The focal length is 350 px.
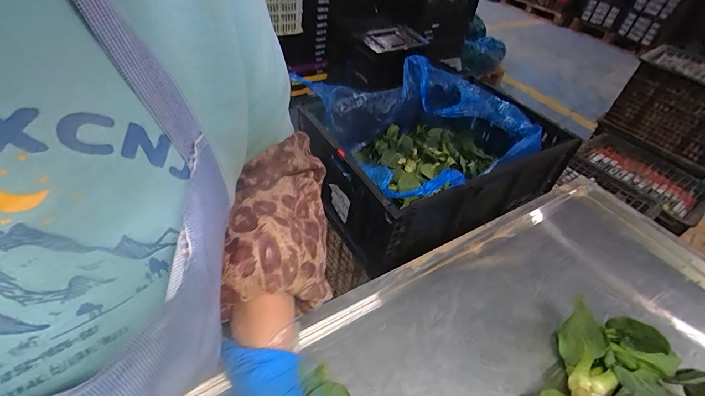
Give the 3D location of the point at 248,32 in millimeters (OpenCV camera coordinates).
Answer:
(-66, -105, 220)

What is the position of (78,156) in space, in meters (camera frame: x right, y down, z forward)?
(-0.122, -0.019, 0.155)

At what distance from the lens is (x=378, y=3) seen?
201.5 cm

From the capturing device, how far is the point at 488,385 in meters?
0.40

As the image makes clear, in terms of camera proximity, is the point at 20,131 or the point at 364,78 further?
the point at 364,78

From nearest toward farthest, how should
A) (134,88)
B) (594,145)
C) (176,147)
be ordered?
(134,88) → (176,147) → (594,145)

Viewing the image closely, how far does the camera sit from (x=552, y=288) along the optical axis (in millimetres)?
501

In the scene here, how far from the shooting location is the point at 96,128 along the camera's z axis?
15.8cm

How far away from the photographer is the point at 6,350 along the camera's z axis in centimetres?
15.8

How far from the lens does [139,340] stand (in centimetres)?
16.6

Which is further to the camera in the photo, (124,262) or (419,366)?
(419,366)

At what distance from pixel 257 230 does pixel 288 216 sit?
36 millimetres

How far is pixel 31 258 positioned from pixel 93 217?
27mm

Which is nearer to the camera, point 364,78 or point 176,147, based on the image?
point 176,147

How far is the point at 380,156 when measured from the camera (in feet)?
2.94

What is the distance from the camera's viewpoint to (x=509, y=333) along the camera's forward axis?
44.8 centimetres

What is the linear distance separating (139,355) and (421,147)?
0.89 metres

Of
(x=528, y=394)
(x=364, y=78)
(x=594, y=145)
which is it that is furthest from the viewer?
(x=364, y=78)

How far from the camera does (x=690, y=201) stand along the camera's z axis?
4.155ft

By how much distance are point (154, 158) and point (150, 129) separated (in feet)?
0.05

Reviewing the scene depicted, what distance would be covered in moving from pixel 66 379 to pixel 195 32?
0.19 metres

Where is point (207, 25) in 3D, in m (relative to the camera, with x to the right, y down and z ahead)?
(-0.081, -0.096, 0.194)

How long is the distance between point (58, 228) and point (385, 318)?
14.28 inches
